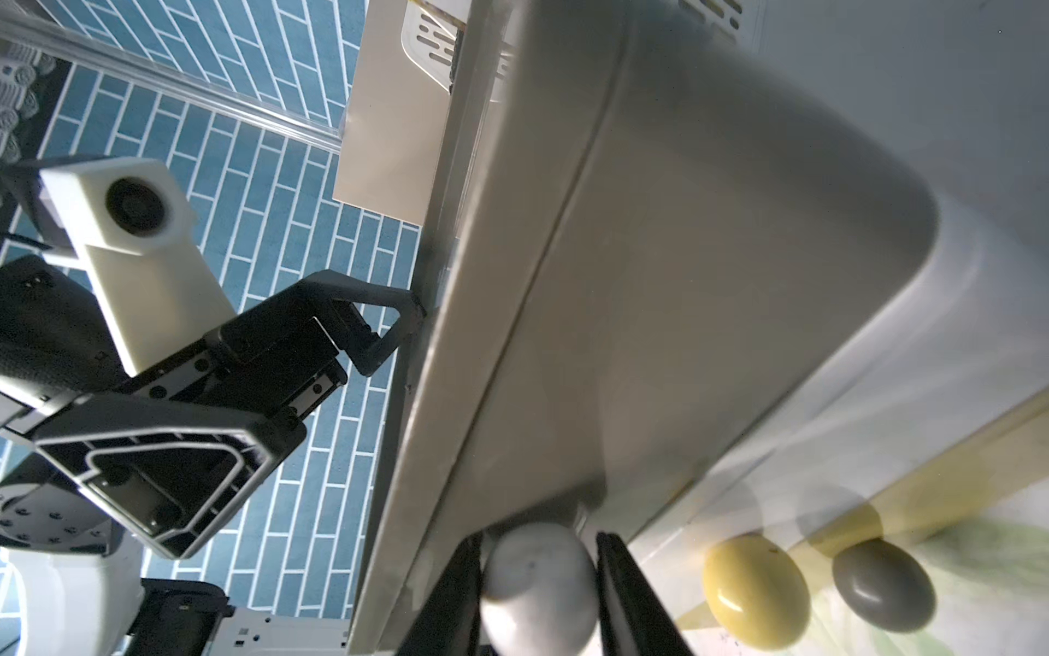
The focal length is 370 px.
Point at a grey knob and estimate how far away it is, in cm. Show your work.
Position in the image: (883, 585)
Opposite edges: (857, 614), (913, 558)
Apparent size = sqrt((913 - 857)**2 + (614 - 558)**2) = 79 px
Physical size ~ 2.8 cm
Depth = focal length * physical size / apparent size = 370 * 2.8 / 79 = 13.1 cm
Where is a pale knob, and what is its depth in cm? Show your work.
Position in the image: (540, 585)
Opposite edges: (483, 589), (596, 589)
Apparent size = 596 - 483 = 113 px
Physical size ~ 2.5 cm
Depth = focal length * physical size / apparent size = 370 * 2.5 / 113 = 8.2 cm
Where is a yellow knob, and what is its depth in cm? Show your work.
Position in the image: (755, 590)
Opposite edges: (712, 614), (802, 573)
Apparent size = sqrt((802 - 712)**2 + (614 - 573)**2) = 99 px
Physical size ~ 2.8 cm
Depth = focal length * physical size / apparent size = 370 * 2.8 / 99 = 10.5 cm
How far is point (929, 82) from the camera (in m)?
0.18
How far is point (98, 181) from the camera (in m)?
0.14
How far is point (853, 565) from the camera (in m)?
0.14
